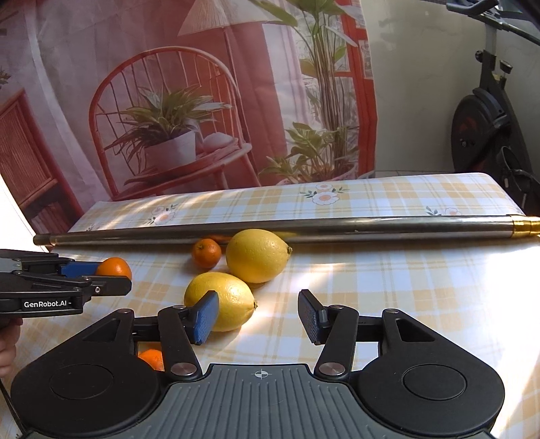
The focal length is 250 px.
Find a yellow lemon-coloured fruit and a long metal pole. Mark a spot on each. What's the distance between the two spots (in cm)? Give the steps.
Yellow lemon-coloured fruit: pixel (237, 302), depth ≈ 19.8 cm
Long metal pole: pixel (381, 227), depth ≈ 24.4 cm
Offset in the image plane ≈ 16.0 cm
Depth offset = 24.4 - 19.8 = 4.6 cm
Total distance = √(offset in the image plane² + depth offset²) = √(16.0² + 4.6²) = 16.6 cm
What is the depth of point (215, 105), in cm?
59.0
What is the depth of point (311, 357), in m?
0.184
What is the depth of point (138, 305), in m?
0.269
